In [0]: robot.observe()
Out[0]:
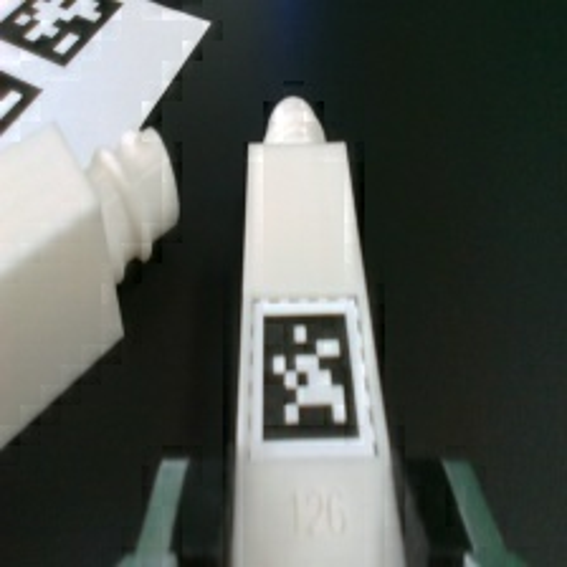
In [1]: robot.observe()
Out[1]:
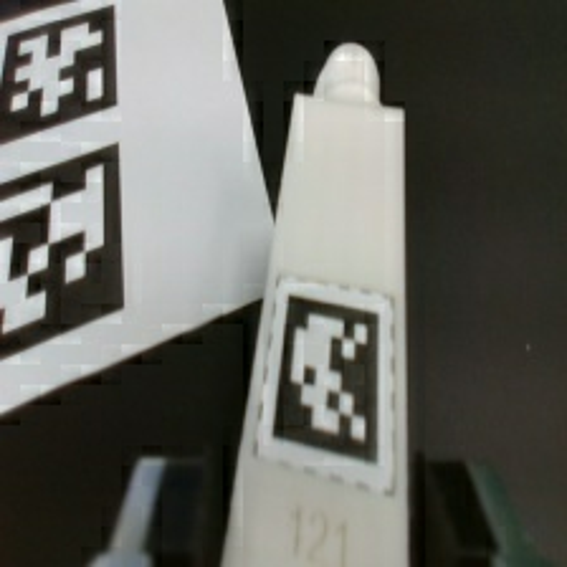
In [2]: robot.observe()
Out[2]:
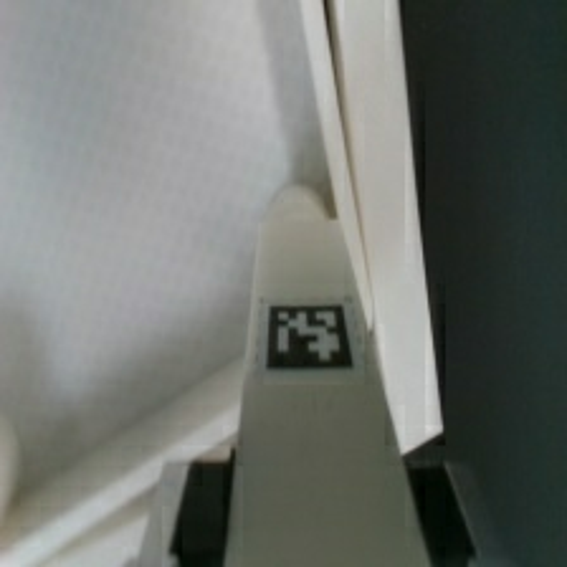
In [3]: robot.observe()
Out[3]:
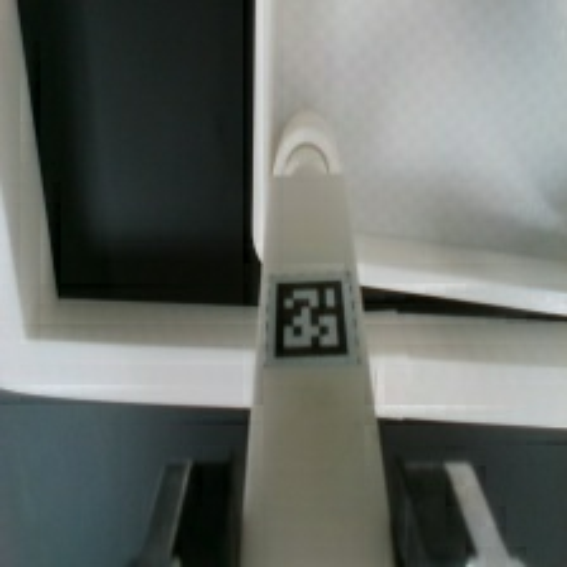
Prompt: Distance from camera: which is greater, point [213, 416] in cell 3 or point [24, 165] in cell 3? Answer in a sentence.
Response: Point [213, 416] in cell 3 lies farther out.

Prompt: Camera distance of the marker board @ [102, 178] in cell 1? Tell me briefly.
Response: About 14.6 centimetres.

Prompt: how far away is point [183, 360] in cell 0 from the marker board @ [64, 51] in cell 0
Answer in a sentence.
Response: I get 13.6 centimetres.

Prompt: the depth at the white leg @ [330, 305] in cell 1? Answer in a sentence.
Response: It's roughly 8.6 centimetres from the lens.

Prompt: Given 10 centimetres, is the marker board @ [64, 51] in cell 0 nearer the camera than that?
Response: No.

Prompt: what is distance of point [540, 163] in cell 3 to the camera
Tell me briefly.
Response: 20.3 centimetres or so.

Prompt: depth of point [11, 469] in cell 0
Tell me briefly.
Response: Somewhere near 10.6 centimetres.

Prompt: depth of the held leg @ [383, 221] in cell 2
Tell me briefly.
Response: Somewhere near 15.3 centimetres.

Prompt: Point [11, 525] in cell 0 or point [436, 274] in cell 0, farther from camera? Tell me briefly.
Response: Point [436, 274] in cell 0.

